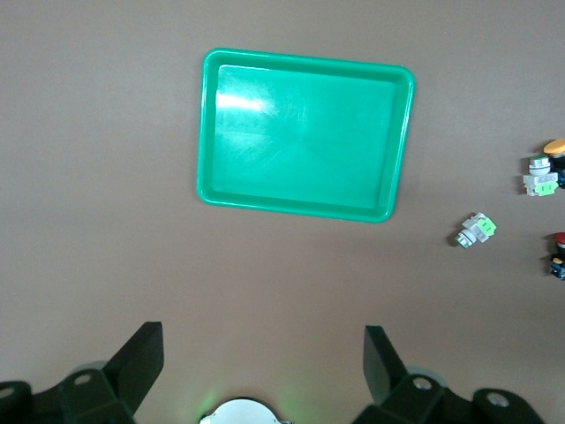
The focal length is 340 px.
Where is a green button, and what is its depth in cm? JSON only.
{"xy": [473, 231], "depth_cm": 58.3}
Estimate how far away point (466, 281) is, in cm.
63.2
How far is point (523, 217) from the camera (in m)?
0.601
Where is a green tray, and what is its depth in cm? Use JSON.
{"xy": [304, 132], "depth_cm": 57.9}
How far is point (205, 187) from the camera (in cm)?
59.6
